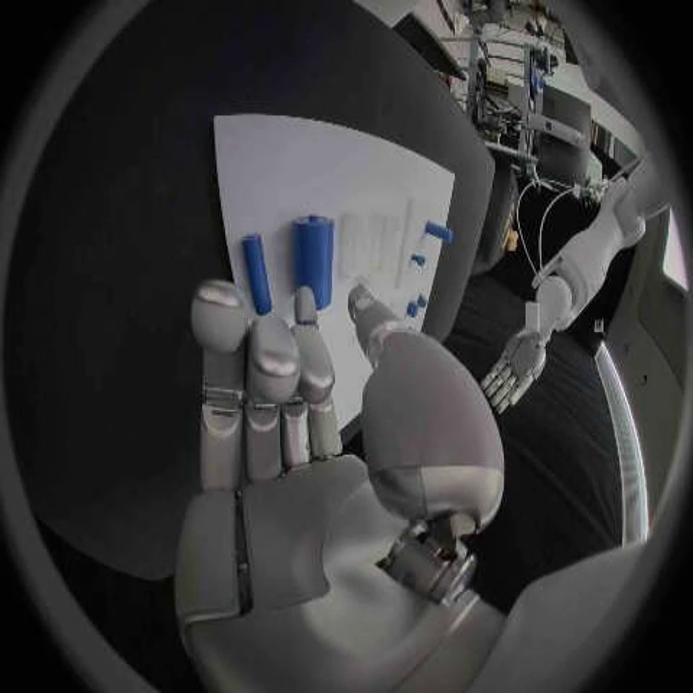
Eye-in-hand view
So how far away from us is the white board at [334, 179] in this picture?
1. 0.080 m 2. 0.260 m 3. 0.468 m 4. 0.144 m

4. 0.144 m

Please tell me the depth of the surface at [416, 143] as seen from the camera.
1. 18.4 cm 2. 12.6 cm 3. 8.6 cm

1. 18.4 cm

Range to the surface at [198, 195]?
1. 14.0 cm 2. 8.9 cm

2. 8.9 cm

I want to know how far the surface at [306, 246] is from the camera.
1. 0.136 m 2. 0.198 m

1. 0.136 m

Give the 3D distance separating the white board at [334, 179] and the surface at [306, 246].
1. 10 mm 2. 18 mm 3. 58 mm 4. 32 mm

3. 58 mm

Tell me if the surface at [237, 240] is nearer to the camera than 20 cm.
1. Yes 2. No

1. Yes

